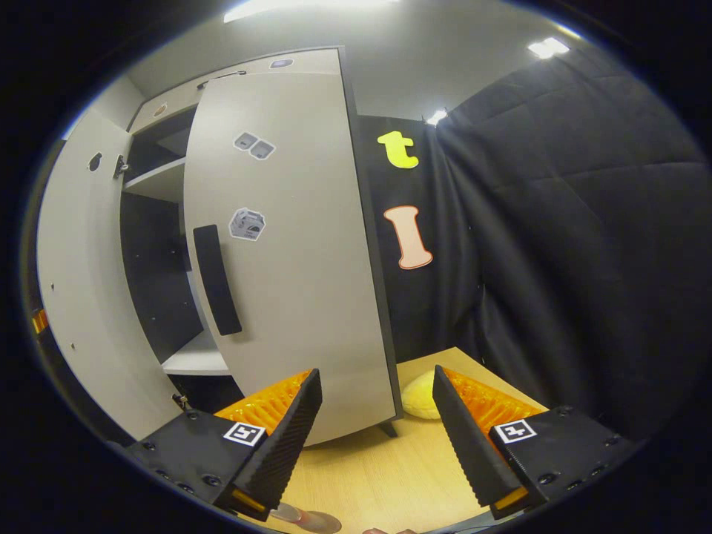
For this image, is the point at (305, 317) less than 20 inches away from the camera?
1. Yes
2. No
1.
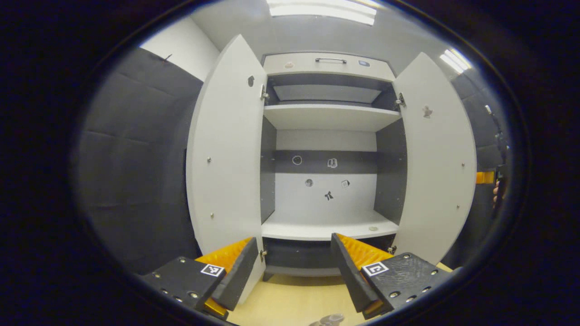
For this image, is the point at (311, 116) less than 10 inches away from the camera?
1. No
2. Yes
1.
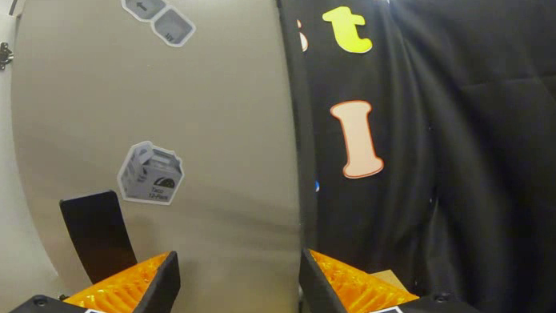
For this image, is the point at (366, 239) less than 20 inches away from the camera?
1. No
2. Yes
1.
